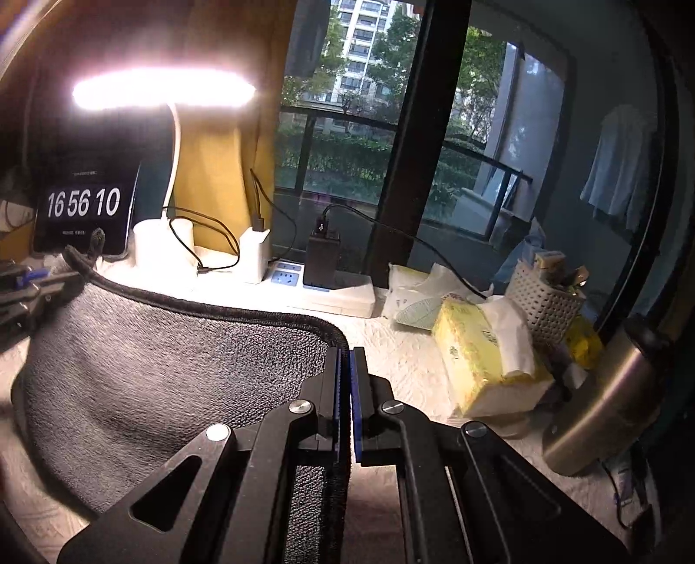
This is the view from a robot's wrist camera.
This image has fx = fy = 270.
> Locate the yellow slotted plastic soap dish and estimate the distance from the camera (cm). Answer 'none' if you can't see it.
none
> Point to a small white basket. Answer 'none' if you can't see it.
[547, 300]
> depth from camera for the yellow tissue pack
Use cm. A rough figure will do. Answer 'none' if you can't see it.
20 cm.
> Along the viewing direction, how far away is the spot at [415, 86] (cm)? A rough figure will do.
33 cm.
